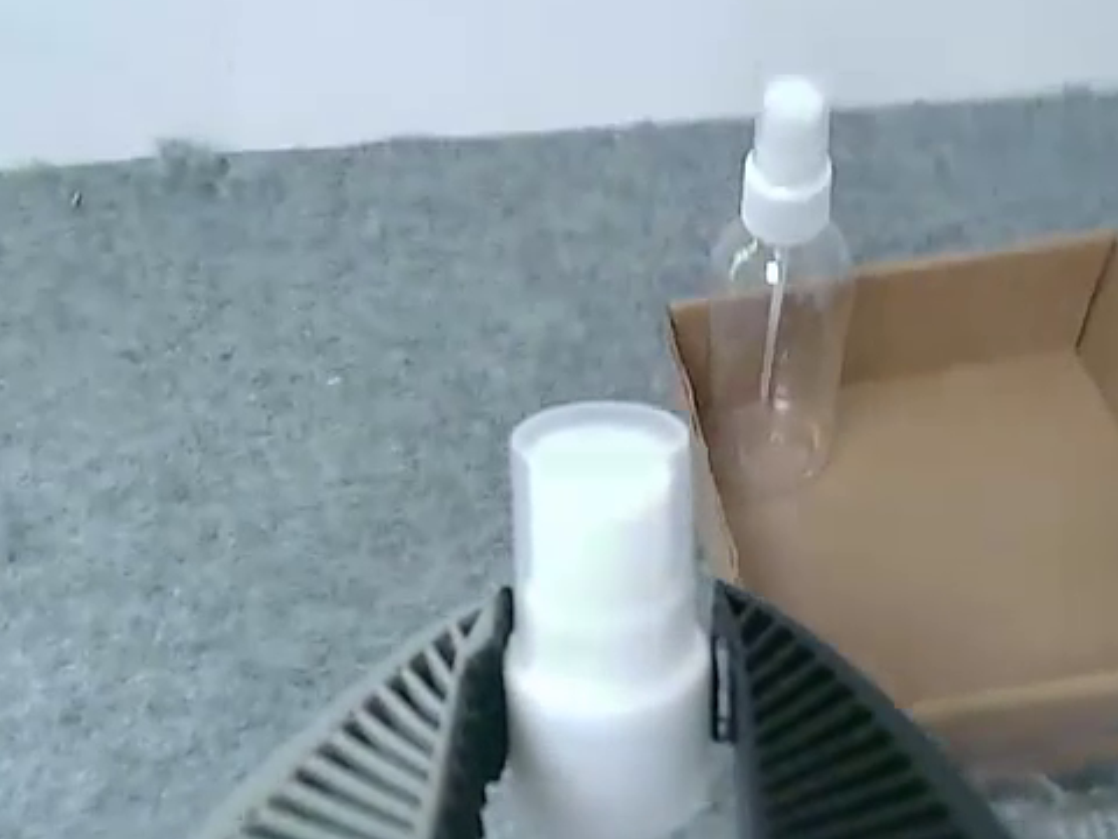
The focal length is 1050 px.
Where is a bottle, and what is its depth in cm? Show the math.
Position in the image: (783, 271)
Endpoints: (714, 279), (853, 290)
Size in the image = sqrt((853 - 714)^2 + (290 - 279)^2) = 139 px
True size: about 4.6 cm
Distance from the camera = focal length * true size / size in the image = 1050 * 4.6 / 139 = 34.7 cm
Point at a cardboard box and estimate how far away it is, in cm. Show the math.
Position in the image: (1053, 539)
Endpoints: (980, 254), (1079, 765)
Size in the image = sqrt((1079 - 980)^2 + (765 - 254)^2) = 521 px
True size: about 18.8 cm
Distance from the camera = focal length * true size / size in the image = 1050 * 18.8 / 521 = 37.9 cm
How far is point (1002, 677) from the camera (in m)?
0.36
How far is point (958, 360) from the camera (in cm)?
43.6
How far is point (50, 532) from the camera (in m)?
0.41
